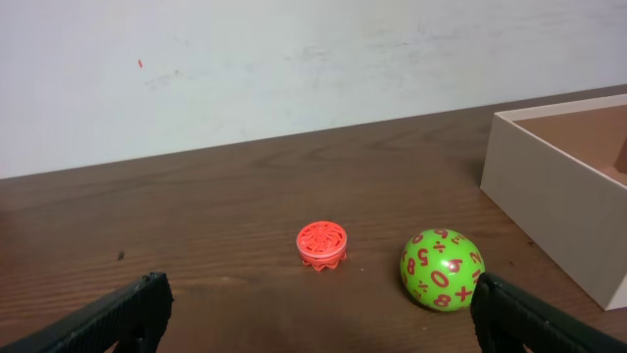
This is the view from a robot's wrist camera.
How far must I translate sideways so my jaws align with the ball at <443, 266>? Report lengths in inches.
Right by 3.7 in
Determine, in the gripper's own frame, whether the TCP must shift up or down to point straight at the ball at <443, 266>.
Down
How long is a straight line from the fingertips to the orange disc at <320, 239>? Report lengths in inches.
9.0 in
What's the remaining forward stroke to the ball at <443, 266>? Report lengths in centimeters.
11.1 cm
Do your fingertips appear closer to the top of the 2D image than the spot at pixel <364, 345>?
Yes
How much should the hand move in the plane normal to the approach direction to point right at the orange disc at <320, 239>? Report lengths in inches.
Right by 0.2 in, then down by 5.0 in
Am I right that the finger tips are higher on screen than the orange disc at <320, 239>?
No
